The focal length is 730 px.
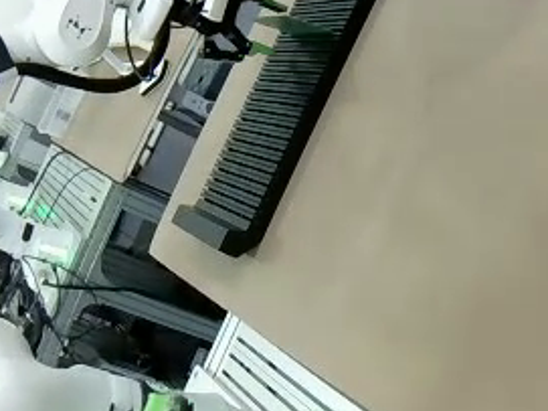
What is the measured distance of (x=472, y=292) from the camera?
0.594 meters

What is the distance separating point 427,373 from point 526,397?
10.8 cm

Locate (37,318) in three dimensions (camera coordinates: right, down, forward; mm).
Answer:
(-708, 332, 2078)

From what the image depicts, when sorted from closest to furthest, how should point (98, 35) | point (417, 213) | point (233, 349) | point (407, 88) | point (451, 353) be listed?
1. point (451, 353)
2. point (417, 213)
3. point (407, 88)
4. point (98, 35)
5. point (233, 349)

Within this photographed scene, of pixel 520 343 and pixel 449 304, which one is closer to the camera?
pixel 520 343

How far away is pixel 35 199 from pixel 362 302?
227.3 centimetres

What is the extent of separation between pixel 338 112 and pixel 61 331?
4.745ft

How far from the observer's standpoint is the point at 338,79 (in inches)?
35.76

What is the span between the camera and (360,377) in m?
0.666

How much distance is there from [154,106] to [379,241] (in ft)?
4.538

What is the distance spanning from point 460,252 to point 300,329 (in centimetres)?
22.1

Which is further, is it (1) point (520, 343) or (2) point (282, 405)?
(2) point (282, 405)

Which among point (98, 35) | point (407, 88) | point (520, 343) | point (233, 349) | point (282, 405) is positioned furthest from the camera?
point (233, 349)

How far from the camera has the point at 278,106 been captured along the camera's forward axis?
0.965 meters

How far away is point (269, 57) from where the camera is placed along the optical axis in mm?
1047

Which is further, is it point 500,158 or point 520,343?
point 500,158

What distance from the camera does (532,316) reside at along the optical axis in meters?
0.532

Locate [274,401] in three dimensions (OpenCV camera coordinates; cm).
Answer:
(-0.4, 28.0, 101.9)

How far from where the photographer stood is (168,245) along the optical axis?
1128 mm

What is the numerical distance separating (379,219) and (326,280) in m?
0.089

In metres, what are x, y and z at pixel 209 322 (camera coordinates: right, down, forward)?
(-0.199, 0.351, 2.175)

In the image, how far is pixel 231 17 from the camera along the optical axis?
0.884 m

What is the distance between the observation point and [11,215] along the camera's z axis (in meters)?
2.029
